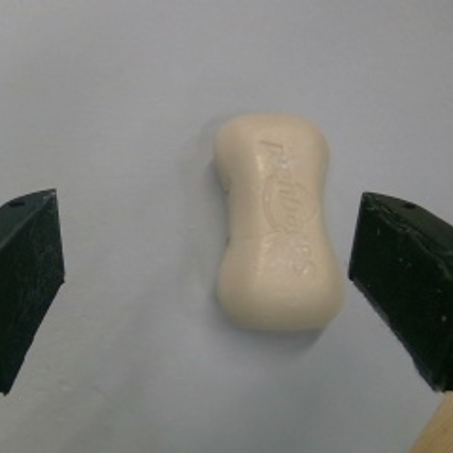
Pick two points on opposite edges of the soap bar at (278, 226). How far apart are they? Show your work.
Real size ~ 8.9 cm
Edges: (277, 115), (280, 328)
Size in the image = sqrt((280 - 277)**2 + (328 - 115)**2) = 213 px
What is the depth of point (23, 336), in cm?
8.5
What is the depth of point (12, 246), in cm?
8.1
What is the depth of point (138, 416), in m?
0.163
